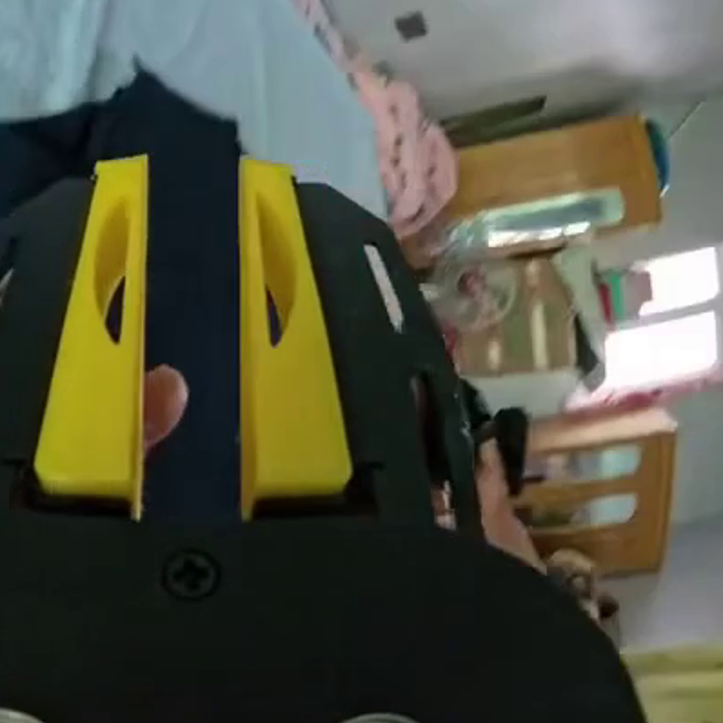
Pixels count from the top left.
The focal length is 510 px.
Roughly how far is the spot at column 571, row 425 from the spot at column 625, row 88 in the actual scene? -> 81.1 inches
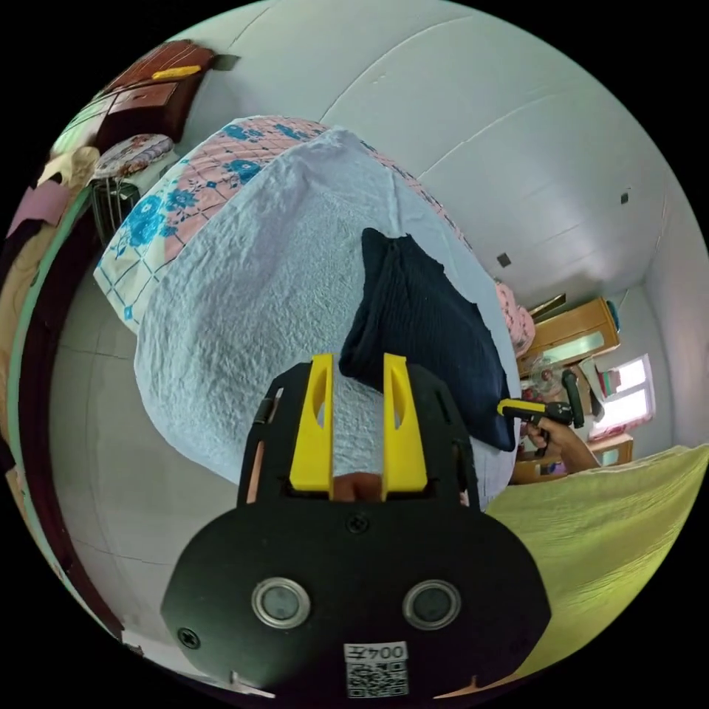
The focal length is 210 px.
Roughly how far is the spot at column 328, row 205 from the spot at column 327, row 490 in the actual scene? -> 14.5 inches
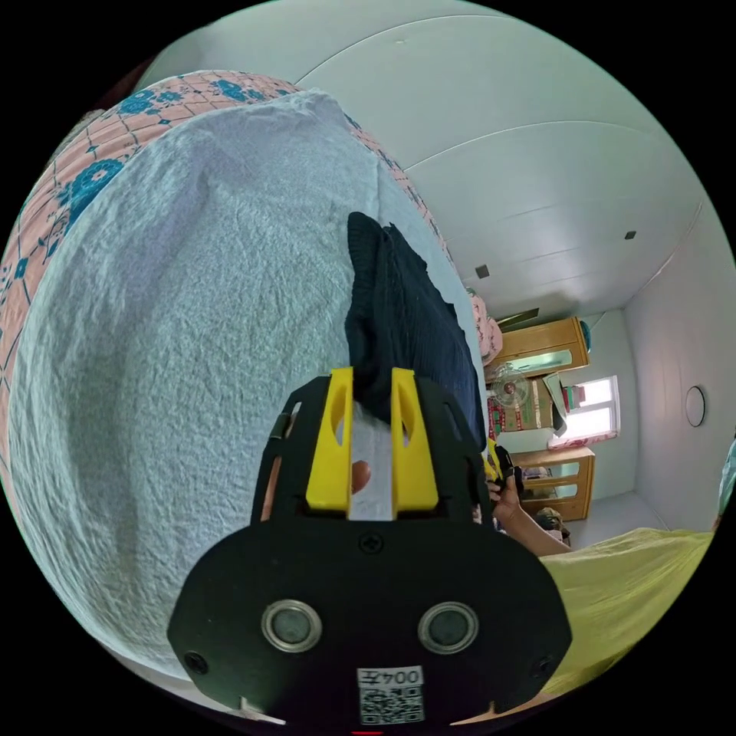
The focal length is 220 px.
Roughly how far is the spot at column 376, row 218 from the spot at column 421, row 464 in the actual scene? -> 15.1 inches
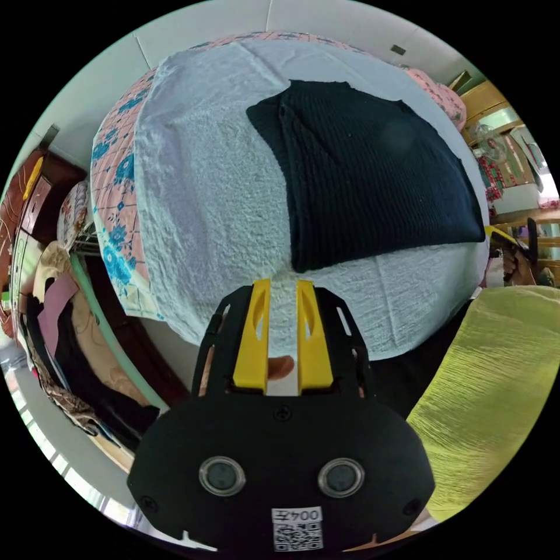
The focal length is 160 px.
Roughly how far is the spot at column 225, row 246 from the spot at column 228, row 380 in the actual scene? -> 6.1 inches
